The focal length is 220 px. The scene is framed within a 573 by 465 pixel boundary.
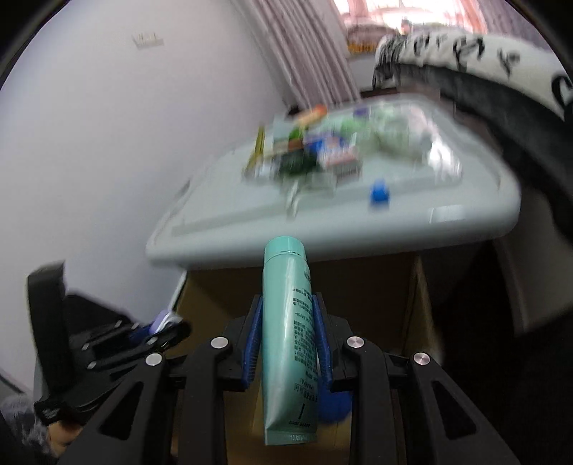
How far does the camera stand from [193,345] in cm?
33.1

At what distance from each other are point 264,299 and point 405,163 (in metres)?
0.260

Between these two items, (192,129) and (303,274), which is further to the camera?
(192,129)

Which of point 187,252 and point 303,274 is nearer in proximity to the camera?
point 303,274

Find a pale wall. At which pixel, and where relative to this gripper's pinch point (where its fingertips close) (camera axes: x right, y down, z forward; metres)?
(125, 143), offset (-0.543, -0.384, 0.391)

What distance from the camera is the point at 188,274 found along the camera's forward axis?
356 mm

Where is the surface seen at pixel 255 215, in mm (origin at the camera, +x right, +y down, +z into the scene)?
(-46, -46, 304)

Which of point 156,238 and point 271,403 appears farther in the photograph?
point 156,238

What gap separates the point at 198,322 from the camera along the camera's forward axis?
1.165 ft

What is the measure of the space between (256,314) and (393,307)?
30.4 cm

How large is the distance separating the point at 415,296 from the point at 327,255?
0.124 metres

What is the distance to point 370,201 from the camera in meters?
0.228

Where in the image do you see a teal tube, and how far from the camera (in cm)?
(288,322), 9.7 cm

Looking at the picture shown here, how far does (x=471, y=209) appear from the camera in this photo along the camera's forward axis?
160mm

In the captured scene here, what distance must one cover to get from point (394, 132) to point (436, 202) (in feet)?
0.424

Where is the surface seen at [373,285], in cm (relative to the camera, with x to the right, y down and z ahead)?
(11.8, 5.3, 28.8)

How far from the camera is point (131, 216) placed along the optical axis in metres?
0.568

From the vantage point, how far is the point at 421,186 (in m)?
0.211

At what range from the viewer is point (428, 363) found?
59mm
